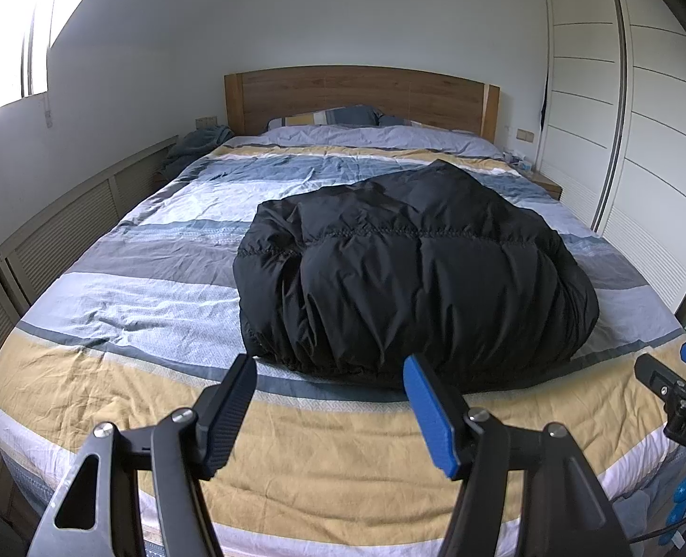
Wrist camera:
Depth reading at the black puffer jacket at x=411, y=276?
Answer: It's about 295 mm away.
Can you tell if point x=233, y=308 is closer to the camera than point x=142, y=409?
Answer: no
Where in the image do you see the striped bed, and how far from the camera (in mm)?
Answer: x=156, y=304, 424 mm
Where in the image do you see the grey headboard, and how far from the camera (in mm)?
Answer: I don't see any grey headboard in this image.
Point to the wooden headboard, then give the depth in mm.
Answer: x=359, y=92, 1572 mm
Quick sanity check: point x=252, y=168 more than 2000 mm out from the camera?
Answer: no
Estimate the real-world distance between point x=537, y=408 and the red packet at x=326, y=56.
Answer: I don't see any red packet in this image.
